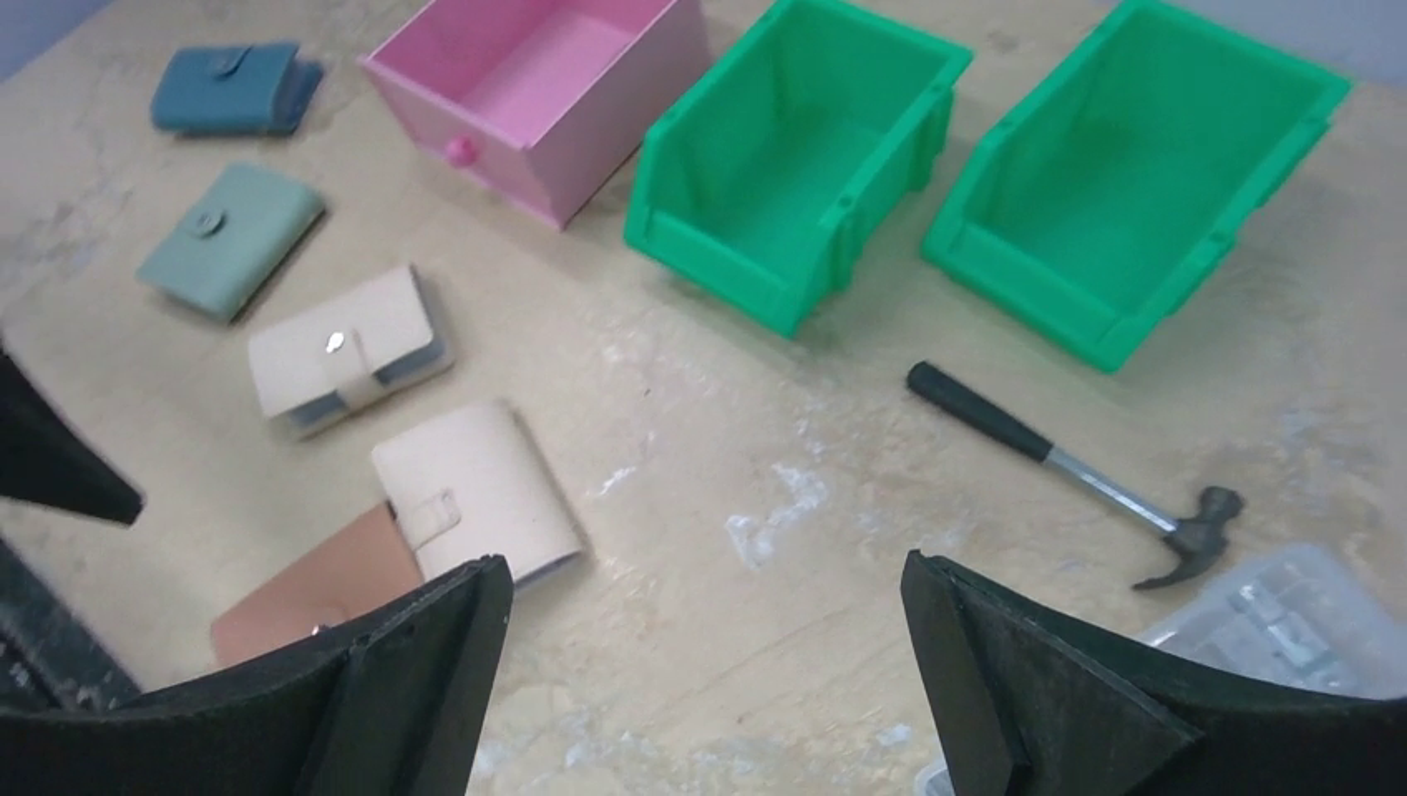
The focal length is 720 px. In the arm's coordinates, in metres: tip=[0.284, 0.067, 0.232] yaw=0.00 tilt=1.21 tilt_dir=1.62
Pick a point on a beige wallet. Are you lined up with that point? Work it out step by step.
Beige wallet: pixel (462, 471)
Spot straight below the gripper: (764, 693)
Gap right in the picture ≈ -0.151 m
Gap up in the picture ≈ 0.108 m
Picture right, in the arm's axes = (cos(yaw), sin(yaw)) = (cos(0.00), sin(0.00)) = (1.000, 0.000)
Picture up, in the arm's axes = (-sin(yaw), cos(yaw)) = (0.000, 1.000)
Move = gap right × picture right + gap up × picture up = -0.151 × (1.000, 0.000) + 0.108 × (0.000, 1.000) = (-0.151, 0.108) m
Goal = tip + move = (0.284, 0.067) + (-0.151, 0.108) = (0.133, 0.175) m
Distance to move = √((-0.151)² + 0.108²) = 0.186 m
Lined up (within 0.02 m)? 0.186 ≥ 0.02, so no
